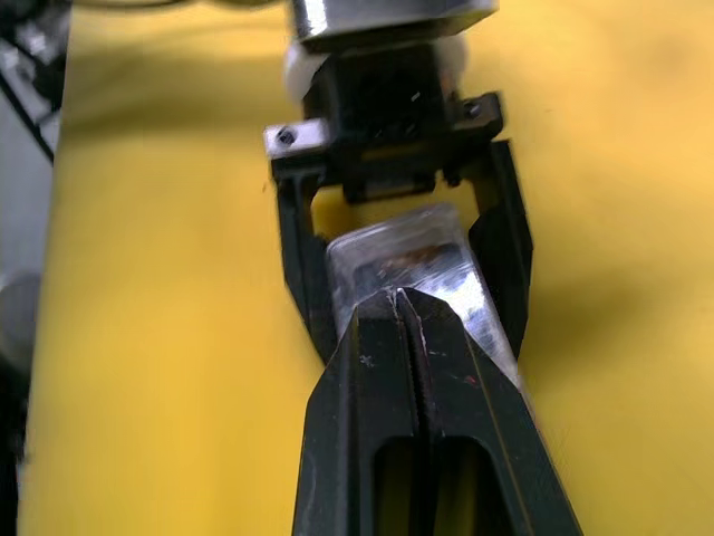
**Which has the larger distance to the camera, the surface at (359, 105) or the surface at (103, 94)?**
The surface at (103, 94)

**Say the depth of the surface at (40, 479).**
Approximately 0.130 m

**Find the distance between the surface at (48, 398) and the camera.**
Approximately 0.143 m

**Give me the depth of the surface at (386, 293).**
Approximately 0.101 m

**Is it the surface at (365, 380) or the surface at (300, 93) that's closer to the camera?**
The surface at (365, 380)

